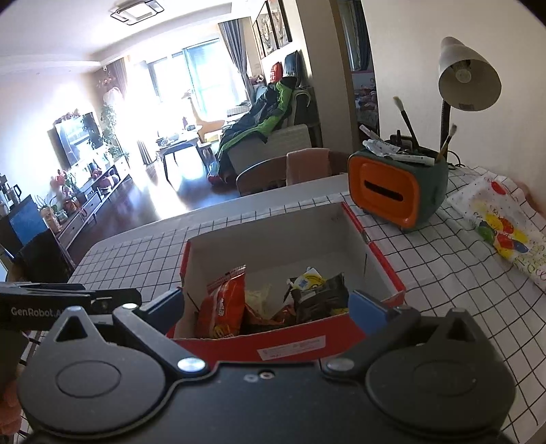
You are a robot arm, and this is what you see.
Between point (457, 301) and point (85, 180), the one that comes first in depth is point (457, 301).
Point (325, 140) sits 2.08 meters from the camera.
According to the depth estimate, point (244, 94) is 4.10 meters from the camera.
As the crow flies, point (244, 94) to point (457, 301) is 4.64 meters.
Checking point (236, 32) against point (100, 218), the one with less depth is point (100, 218).
